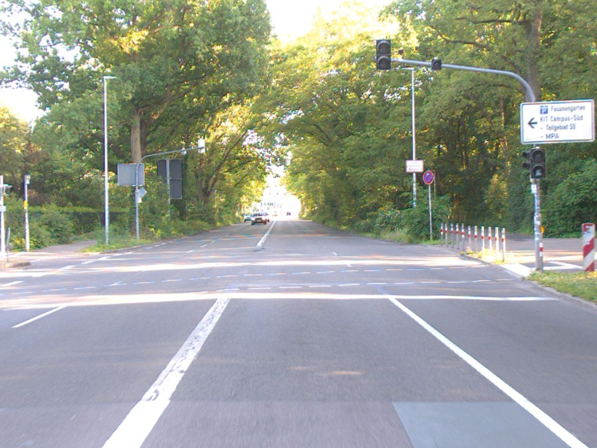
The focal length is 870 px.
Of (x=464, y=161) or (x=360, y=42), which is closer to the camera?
(x=360, y=42)

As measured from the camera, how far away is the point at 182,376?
27.0 ft

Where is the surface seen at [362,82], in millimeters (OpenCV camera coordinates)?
(4749, -9996, 63912)

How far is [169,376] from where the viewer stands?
8.19m

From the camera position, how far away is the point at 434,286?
18.2 m

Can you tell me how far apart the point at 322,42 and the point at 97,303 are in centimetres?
5657

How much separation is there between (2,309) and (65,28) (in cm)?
3546

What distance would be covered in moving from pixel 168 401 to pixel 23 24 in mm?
50959

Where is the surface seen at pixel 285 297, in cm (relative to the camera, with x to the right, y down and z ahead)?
(-25, 128, 1592)

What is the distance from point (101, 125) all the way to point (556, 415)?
43.9 meters

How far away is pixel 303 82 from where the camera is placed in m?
73.1

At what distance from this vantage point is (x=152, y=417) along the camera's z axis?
21.4ft

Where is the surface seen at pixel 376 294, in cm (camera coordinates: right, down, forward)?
(149, 128, 1652)

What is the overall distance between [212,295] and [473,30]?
141ft

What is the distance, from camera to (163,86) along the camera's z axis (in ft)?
170

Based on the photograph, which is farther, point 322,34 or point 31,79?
point 322,34

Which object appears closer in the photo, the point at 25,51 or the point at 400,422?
the point at 400,422

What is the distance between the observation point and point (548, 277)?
1881cm

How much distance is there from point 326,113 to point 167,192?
50.4 feet

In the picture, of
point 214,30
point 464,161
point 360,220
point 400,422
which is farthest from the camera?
point 464,161

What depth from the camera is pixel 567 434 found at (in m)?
6.11

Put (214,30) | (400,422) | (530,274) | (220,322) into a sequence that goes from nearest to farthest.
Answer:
(400,422), (220,322), (530,274), (214,30)

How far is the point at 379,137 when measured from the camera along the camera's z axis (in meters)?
57.9
